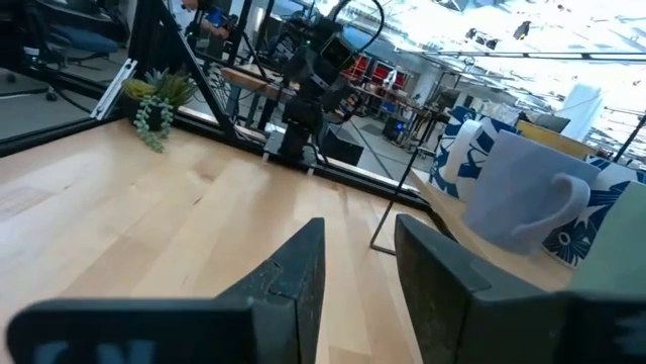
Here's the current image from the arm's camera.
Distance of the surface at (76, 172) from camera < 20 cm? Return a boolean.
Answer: False
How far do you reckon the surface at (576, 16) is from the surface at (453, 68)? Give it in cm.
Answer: 155.6
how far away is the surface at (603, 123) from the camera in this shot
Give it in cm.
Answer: 375.1
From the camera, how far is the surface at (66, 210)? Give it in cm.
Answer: 36.1
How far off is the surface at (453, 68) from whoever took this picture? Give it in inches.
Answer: 193.1
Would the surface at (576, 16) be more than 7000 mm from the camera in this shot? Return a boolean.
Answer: False
